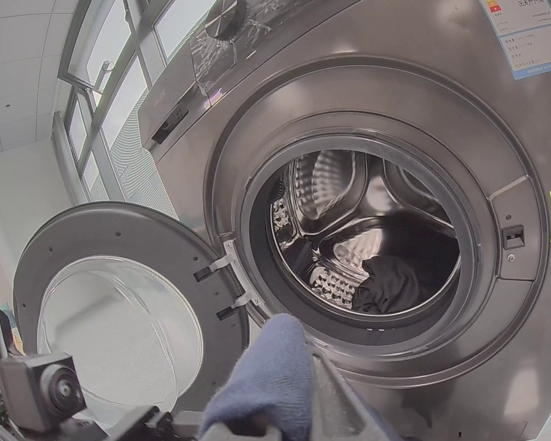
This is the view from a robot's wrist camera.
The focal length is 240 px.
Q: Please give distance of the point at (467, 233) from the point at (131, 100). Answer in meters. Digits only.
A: 2.319
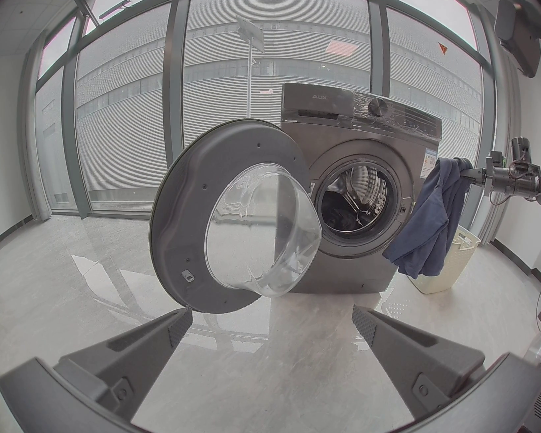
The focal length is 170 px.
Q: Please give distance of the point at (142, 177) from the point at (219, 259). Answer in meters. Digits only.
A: 1.547
